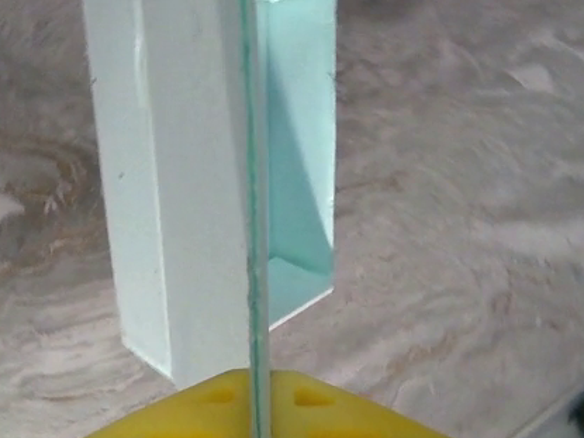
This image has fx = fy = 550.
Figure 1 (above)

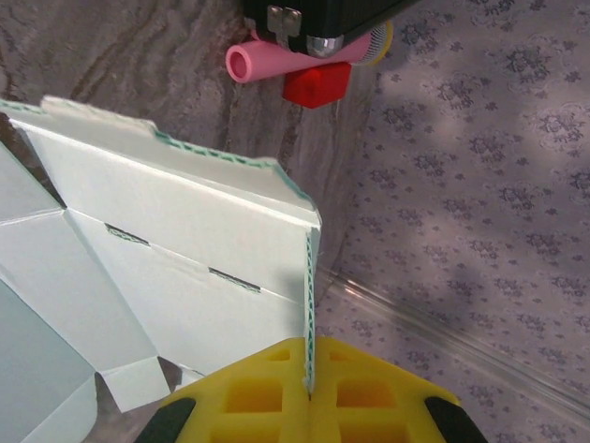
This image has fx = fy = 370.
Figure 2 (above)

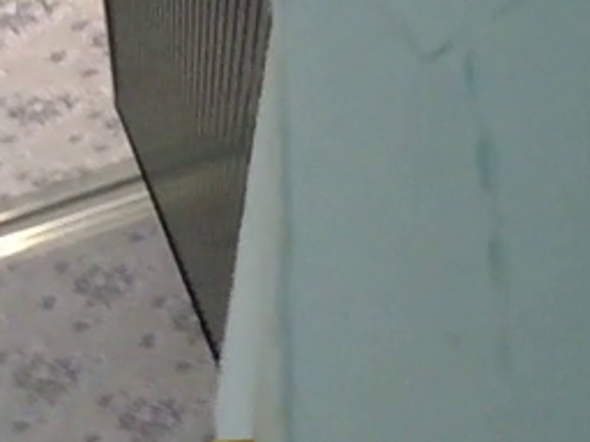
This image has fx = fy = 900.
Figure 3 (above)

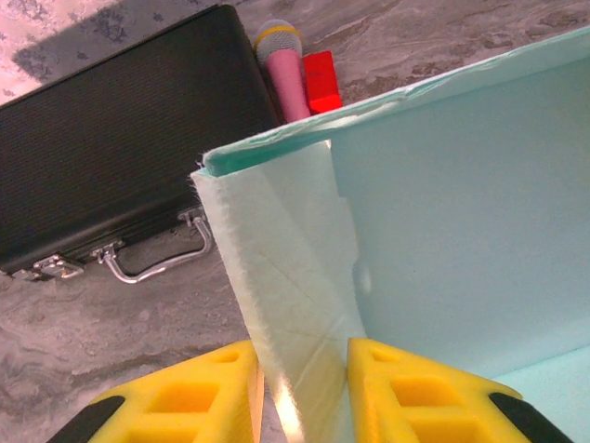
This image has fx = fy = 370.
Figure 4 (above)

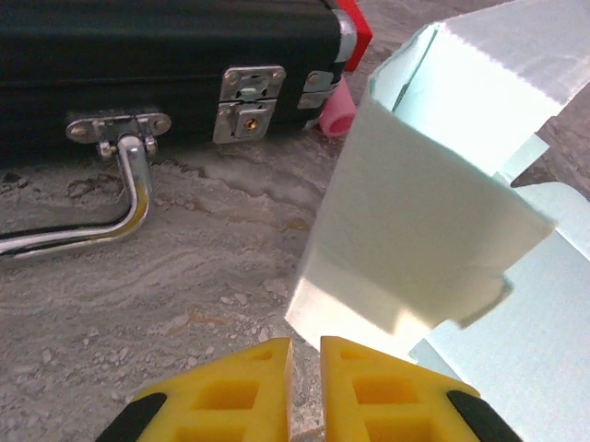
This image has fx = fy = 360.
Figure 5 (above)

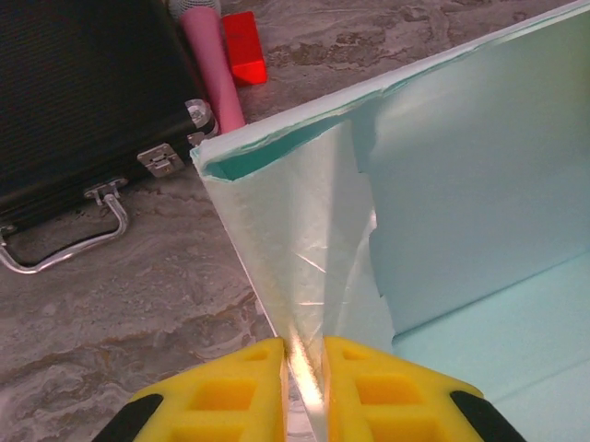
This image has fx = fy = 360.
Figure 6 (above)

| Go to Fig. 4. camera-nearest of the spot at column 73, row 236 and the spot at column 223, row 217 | the spot at column 223, row 217 |
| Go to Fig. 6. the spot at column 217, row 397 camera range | 0.071 meters |
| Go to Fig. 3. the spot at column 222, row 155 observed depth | 0.242 meters |
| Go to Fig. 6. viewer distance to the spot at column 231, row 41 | 0.329 meters |
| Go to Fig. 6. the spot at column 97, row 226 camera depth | 0.314 meters |
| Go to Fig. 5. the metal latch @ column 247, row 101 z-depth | 0.151 meters |
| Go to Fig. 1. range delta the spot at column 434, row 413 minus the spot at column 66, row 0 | 0.061 meters |
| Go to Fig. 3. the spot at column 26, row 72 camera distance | 0.571 meters |
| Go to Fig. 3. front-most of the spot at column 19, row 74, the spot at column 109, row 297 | the spot at column 19, row 74 |
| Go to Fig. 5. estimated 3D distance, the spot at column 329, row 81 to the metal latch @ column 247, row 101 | 0.041 meters |
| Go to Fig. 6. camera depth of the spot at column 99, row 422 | 0.270 meters |
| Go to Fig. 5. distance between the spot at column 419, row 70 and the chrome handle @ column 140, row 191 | 0.104 meters |
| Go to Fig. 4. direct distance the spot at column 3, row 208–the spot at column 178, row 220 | 0.170 meters |
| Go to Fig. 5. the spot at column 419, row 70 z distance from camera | 0.102 meters |
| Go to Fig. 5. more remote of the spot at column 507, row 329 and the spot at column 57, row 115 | the spot at column 507, row 329 |
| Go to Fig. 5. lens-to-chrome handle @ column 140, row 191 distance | 0.134 meters |
